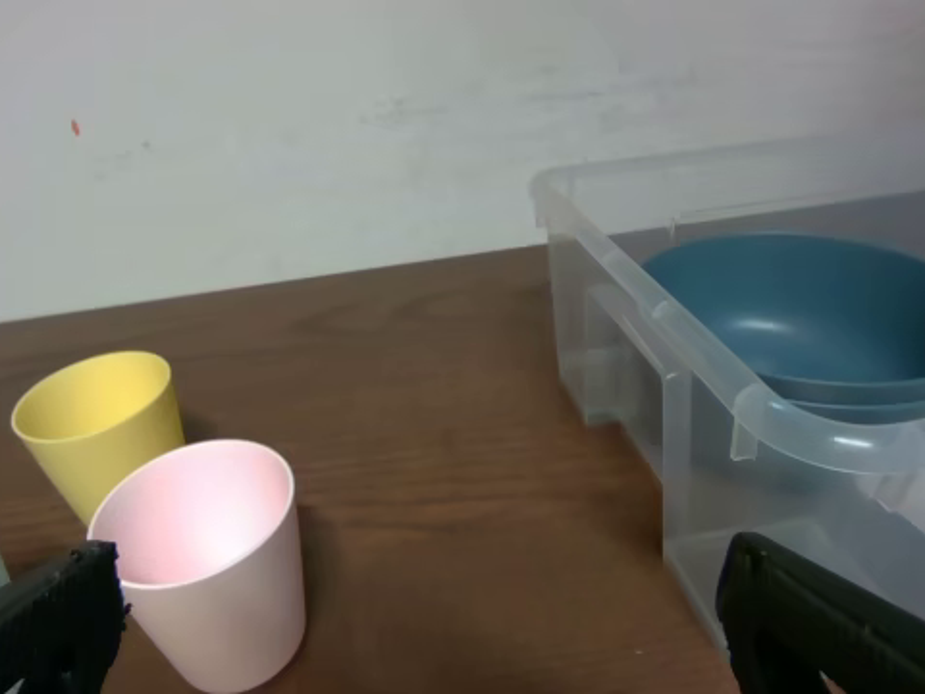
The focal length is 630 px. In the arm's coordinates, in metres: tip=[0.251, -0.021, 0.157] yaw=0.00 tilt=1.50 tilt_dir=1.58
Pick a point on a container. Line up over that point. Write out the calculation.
Container: at (889, 498)
Going straight down, the gripper lands: below the image
Offset right in the image ≈ 0.140 m
Offset up in the image ≈ 0.072 m
Image right, in the arm's axes = (cos(yaw), sin(yaw)) = (cos(0.00), sin(0.00)) = (1.000, 0.000)
Image up, in the arm's axes = (-sin(yaw), cos(yaw)) = (0.000, 1.000)
Move = offset right · image right + offset up · image up = 0.140 · (1.000, 0.000) + 0.072 · (0.000, 1.000) = (0.140, 0.072) m
Target = tip + move = (0.251, -0.021) + (0.140, 0.072) = (0.391, 0.051) m
Distance to move = √(0.140² + 0.072²) = 0.157 m
Lined up before the move (within 0.02 m)? 0.157 ≥ 0.02, so no
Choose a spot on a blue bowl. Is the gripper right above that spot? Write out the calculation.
Blue bowl: at (858, 326)
Going straight down, the gripper lands: below the image
Offset right in the image ≈ 0.252 m
Offset up in the image ≈ 0.250 m
Image right, in the arm's axes = (cos(yaw), sin(yaw)) = (cos(0.00), sin(0.00)) = (1.000, 0.000)
Image up, in the arm's axes = (-sin(yaw), cos(yaw)) = (0.000, 1.000)
Move = offset right · image right + offset up · image up = 0.252 · (1.000, 0.000) + 0.250 · (0.000, 1.000) = (0.252, 0.250) m
Target = tip + move = (0.251, -0.021) + (0.252, 0.250) = (0.503, 0.229) m
Distance to move = √(0.252² + 0.250²) = 0.355 m
Lined up (within 0.02 m)? 0.355 ≥ 0.02, so no
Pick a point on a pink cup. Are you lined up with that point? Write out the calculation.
Pink cup: at (195, 517)
Going straight down, the gripper lands: below the image
Offset right in the image ≈ -0.103 m
Offset up in the image ≈ 0.135 m
Image right, in the arm's axes = (cos(yaw), sin(yaw)) = (cos(0.00), sin(0.00)) = (1.000, 0.000)
Image up, in the arm's axes = (-sin(yaw), cos(yaw)) = (0.000, 1.000)
Move = offset right · image right + offset up · image up = -0.103 · (1.000, 0.000) + 0.135 · (0.000, 1.000) = (-0.103, 0.135) m
Target = tip + move = (0.251, -0.021) + (-0.103, 0.135) = (0.148, 0.114) m
Distance to move = √((-0.103)² + 0.135²) = 0.170 m
Lined up (within 0.02 m)? 0.170 ≥ 0.02, so no
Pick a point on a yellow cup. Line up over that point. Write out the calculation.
Yellow cup: at (105, 444)
Going straight down, the gripper lands: below the image
Offset right in the image ≈ -0.149 m
Offset up in the image ≈ 0.163 m
Image right, in the arm's axes = (cos(yaw), sin(yaw)) = (cos(0.00), sin(0.00)) = (1.000, 0.000)
Image up, in the arm's axes = (-sin(yaw), cos(yaw)) = (0.000, 1.000)
Move = offset right · image right + offset up · image up = -0.149 · (1.000, 0.000) + 0.163 · (0.000, 1.000) = (-0.149, 0.163) m
Target = tip + move = (0.251, -0.021) + (-0.149, 0.163) = (0.102, 0.142) m
Distance to move = √((-0.149)² + 0.163²) = 0.221 m
Lined up before the move (within 0.02 m)? 0.221 ≥ 0.02, so no
